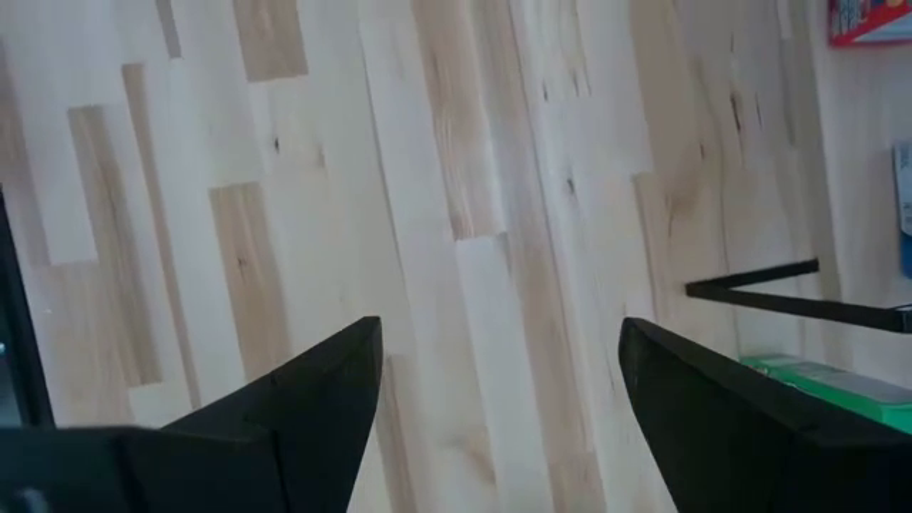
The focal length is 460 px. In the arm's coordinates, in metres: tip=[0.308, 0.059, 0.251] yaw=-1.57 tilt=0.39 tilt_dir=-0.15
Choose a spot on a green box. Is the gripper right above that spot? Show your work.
Green box: at (841, 384)
Spot straight below the gripper: (451, 293)
Gap right in the image ≈ 0.269 m
Gap up in the image ≈ -0.059 m
Image right, in the arm's axes = (cos(yaw), sin(yaw)) = (cos(-1.57), sin(-1.57)) = (0.001, -1.000)
Image up, in the arm's axes = (-sin(yaw), cos(yaw)) = (1.000, 0.001)
Move = gap right · image right + gap up · image up = 0.269 · (0.001, -1.000) + (-0.059) · (1.000, 0.001) = (-0.059, -0.269) m
Goal = tip + move = (0.308, 0.059) + (-0.059, -0.269) = (0.249, -0.210) m
Distance to move = √((-0.059)² + (-0.269)²) = 0.275 m
Lined up (within 0.02 m)? 0.275 ≥ 0.02, so no
